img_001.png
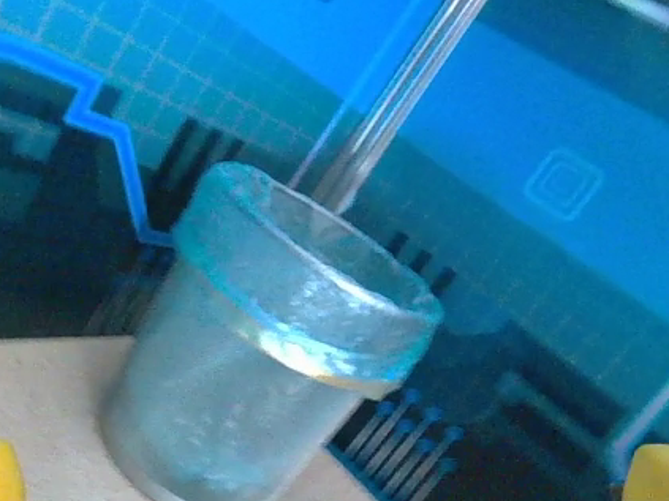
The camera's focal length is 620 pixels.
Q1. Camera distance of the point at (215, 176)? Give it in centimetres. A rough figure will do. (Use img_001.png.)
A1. 54

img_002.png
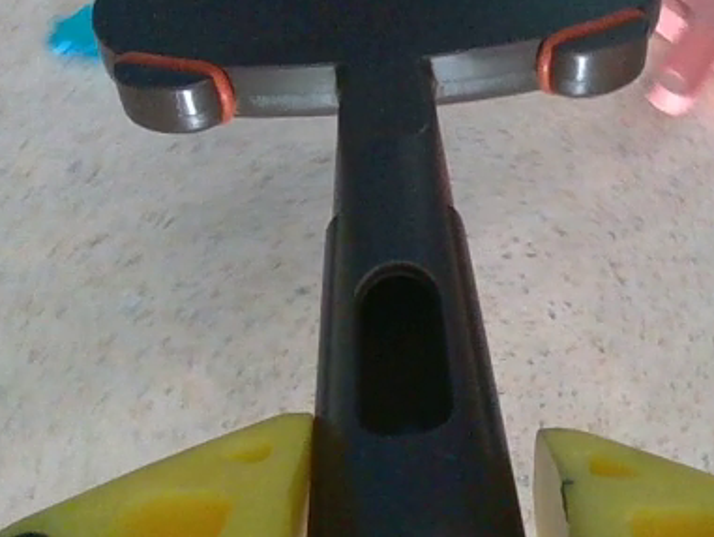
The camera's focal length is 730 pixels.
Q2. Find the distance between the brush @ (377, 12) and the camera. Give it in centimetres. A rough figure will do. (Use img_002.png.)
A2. 15

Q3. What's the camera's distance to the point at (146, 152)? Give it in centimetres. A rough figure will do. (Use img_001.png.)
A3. 62

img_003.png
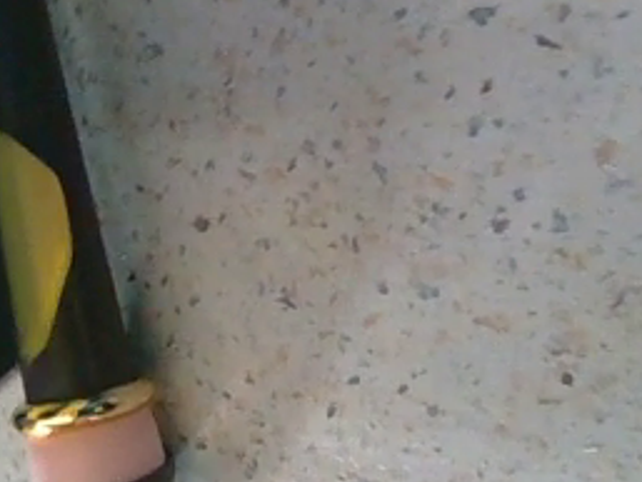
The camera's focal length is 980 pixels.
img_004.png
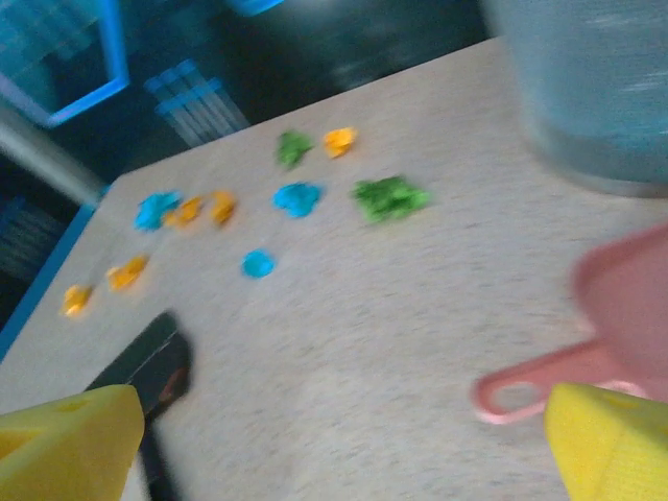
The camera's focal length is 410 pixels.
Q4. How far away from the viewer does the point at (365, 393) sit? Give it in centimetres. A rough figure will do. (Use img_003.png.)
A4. 18

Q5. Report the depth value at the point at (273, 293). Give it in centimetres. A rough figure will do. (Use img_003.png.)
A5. 19

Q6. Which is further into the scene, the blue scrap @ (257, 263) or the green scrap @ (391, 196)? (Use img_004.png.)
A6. blue scrap

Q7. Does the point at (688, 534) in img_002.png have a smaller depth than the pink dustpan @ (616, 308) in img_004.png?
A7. yes

